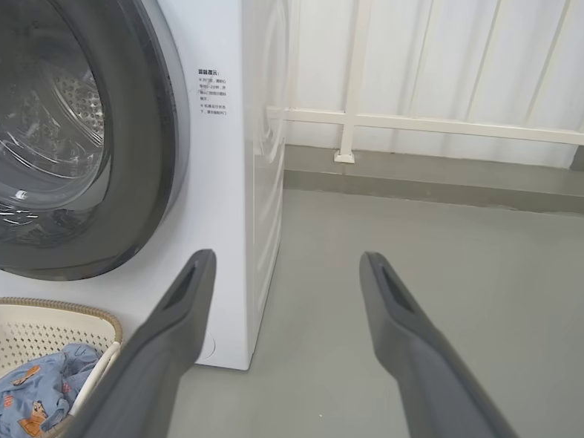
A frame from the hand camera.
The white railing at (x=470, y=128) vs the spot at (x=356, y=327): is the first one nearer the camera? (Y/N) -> N.
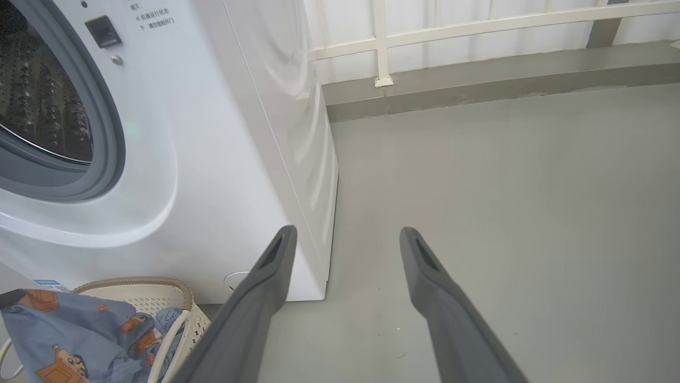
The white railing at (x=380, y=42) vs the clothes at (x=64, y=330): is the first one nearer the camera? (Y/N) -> N.
